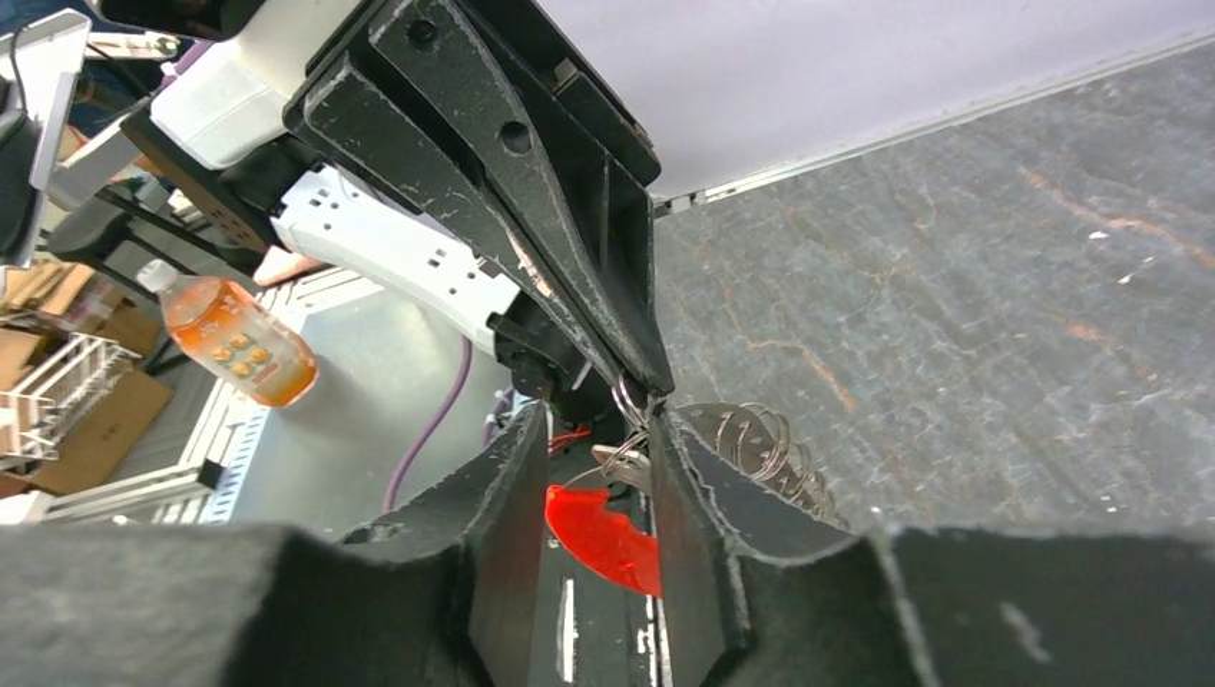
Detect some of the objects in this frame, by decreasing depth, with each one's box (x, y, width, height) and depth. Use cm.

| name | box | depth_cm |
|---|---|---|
| cardboard box | [92, 303, 71, 53] | 246.7 |
| cardboard box | [39, 276, 86, 57] | 236.7 |
| cardboard box | [16, 265, 79, 51] | 233.9 |
| cardboard box | [13, 369, 160, 126] | 213.2 |
| white wire rack | [0, 333, 136, 136] | 209.2 |
| black stool | [46, 198, 149, 105] | 197.0 |
| orange drink bottle | [138, 259, 180, 147] | 63.0 |

